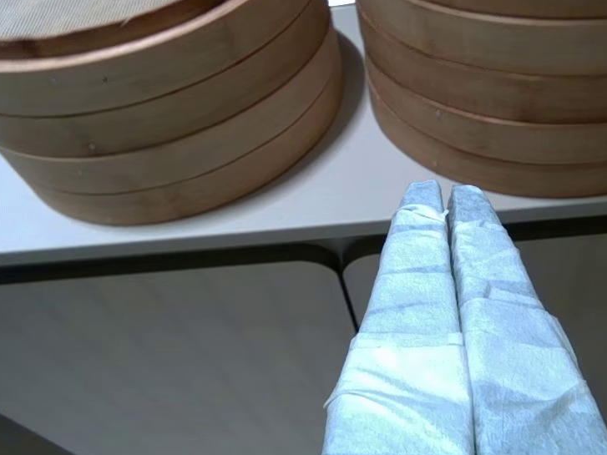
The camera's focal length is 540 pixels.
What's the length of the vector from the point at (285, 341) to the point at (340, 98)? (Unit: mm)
227 mm
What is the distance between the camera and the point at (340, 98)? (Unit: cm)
45.2 cm
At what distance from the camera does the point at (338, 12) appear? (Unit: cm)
54.1 cm
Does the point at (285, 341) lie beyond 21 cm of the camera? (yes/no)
yes
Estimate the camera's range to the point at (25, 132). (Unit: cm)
38.0 cm
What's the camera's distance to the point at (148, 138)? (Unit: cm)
36.3 cm
